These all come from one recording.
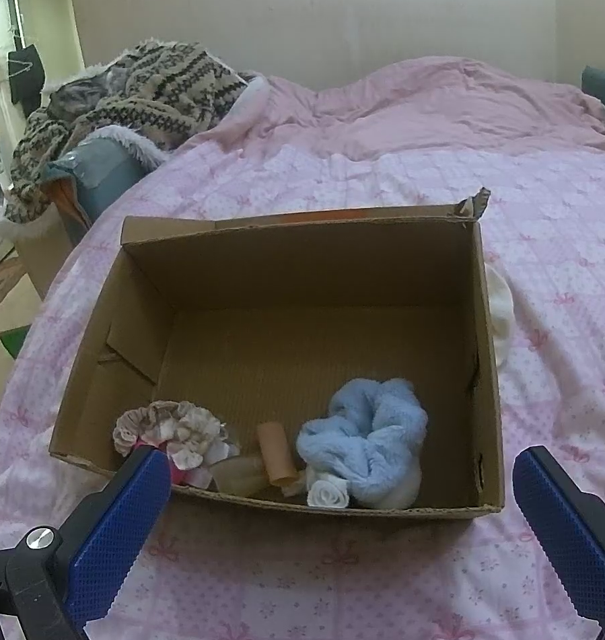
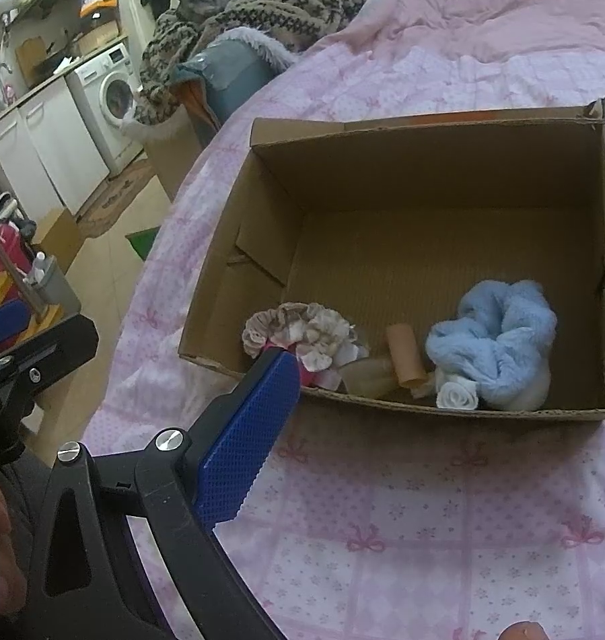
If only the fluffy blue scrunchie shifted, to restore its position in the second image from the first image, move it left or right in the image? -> Right.
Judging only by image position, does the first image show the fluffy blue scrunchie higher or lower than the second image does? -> Lower.
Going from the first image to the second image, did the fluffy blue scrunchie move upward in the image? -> Yes.
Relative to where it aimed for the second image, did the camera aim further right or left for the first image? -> Right.
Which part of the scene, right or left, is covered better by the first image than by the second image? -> Right.
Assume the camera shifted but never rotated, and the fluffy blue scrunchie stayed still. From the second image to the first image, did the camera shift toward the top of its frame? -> Yes.
